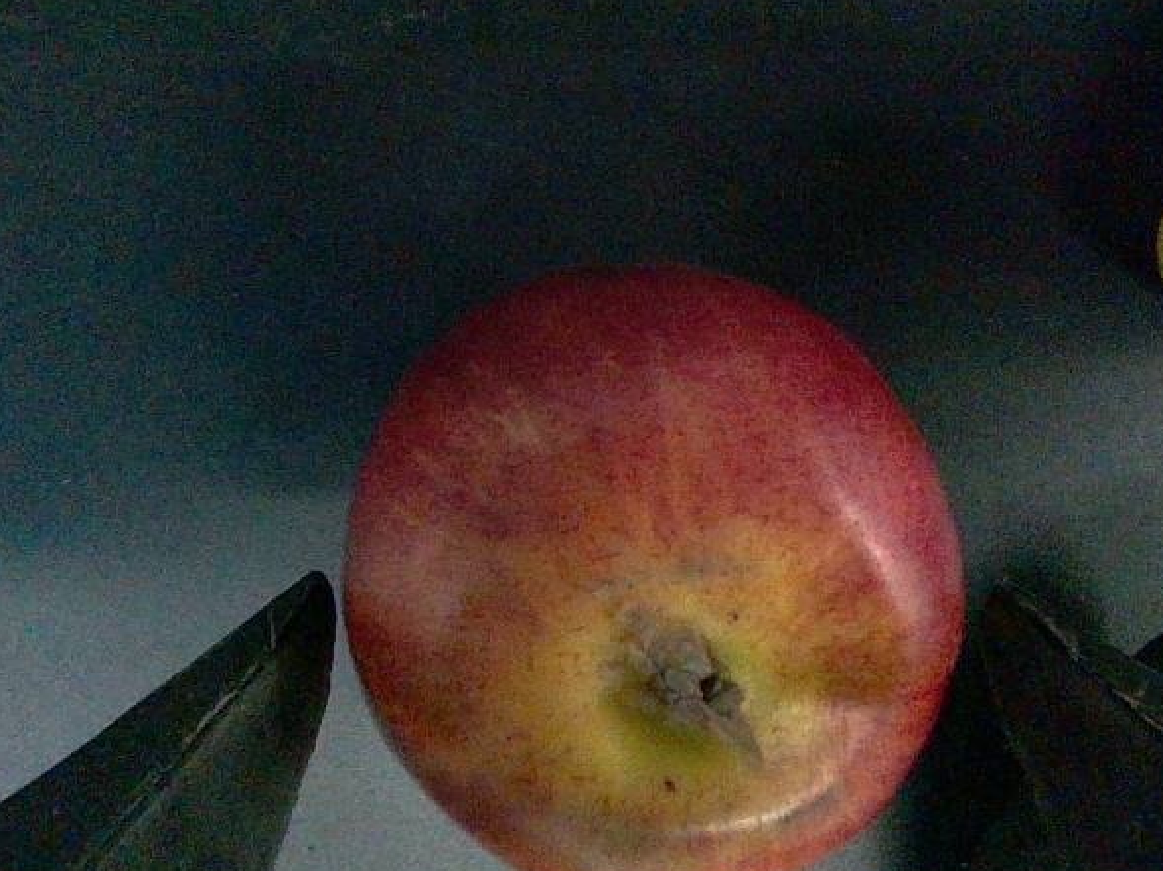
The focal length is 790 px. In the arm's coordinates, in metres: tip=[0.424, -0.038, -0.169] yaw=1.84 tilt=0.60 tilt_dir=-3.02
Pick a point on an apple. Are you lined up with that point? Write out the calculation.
Apple: pixel (650, 581)
Going straight down, the gripper lands at: (654, 606)
Offset right in the picture ≈ -0.006 m
Offset up in the picture ≈ 0.007 m
Picture right, in the arm's axes = (cos(yaw), sin(yaw)) = (cos(1.84), sin(1.84)) = (-0.266, 0.964)
Picture up, in the arm's axes = (-sin(yaw), cos(yaw)) = (-0.964, -0.266)
Move = offset right * picture right + offset up * picture up = -0.006 * (-0.266, 0.964) + 0.007 * (-0.964, -0.266) = (-0.005, -0.008) m
Target = tip + move = (0.424, -0.038) + (-0.005, -0.008) = (0.419, -0.046) m
Distance to move = sqrt((-0.005)^2 + (-0.008)^2) = 0.009 m
Lined up (within 0.02 m)? 0.009 < 0.02, so yes
